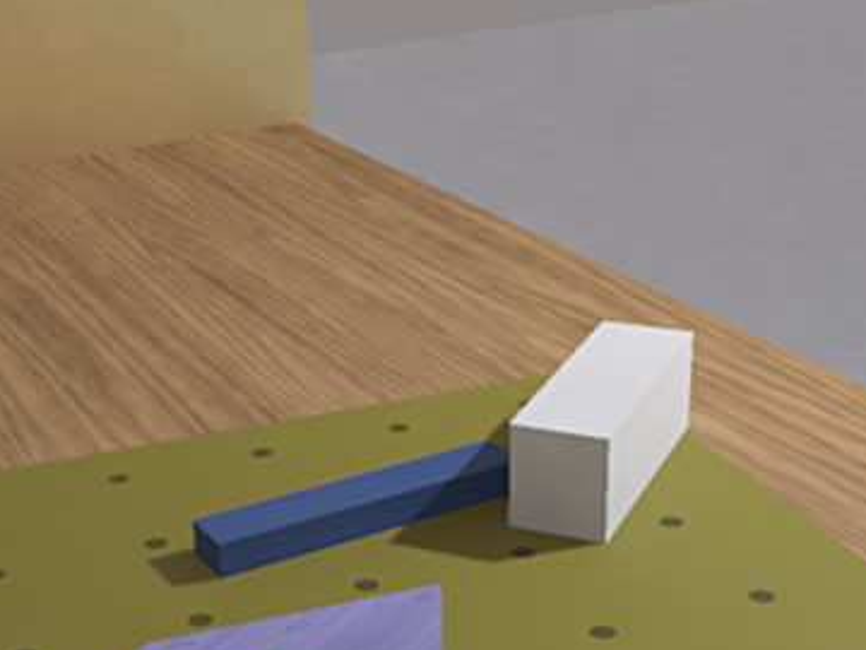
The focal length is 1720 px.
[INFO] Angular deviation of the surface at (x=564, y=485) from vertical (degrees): 0
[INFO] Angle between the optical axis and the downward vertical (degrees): 69
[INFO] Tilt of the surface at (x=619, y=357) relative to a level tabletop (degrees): 0
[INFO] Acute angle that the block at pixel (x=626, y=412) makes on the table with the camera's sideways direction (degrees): 67
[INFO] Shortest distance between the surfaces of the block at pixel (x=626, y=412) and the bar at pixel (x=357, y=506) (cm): 0.6
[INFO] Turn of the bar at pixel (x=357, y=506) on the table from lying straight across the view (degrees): 32
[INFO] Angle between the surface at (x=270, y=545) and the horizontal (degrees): 89
